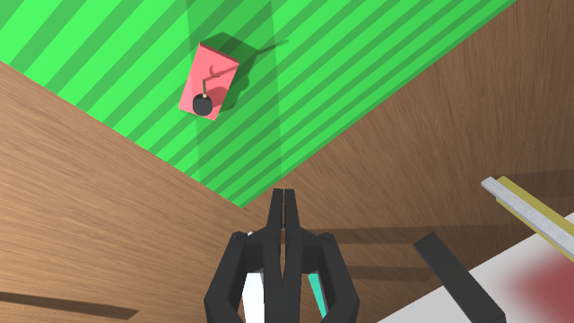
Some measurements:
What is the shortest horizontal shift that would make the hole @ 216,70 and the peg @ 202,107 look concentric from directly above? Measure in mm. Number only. 60
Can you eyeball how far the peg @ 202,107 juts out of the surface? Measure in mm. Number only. 19
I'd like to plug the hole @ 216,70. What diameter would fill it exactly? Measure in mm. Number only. 22
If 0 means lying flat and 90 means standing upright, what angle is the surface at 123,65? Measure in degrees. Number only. 0
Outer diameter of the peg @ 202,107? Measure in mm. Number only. 32
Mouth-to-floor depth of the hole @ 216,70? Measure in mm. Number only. 3
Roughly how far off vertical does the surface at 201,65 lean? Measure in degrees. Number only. 90
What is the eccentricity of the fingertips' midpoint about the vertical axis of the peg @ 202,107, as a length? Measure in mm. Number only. 88
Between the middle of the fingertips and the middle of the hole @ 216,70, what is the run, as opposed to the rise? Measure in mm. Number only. 31
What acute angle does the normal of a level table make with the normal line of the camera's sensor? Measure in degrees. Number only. 41
